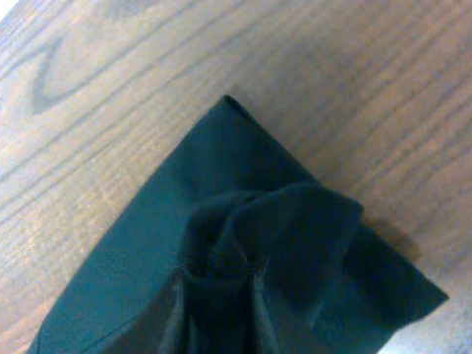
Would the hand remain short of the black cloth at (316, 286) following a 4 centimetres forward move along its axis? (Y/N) N
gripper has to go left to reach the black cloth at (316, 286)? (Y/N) N
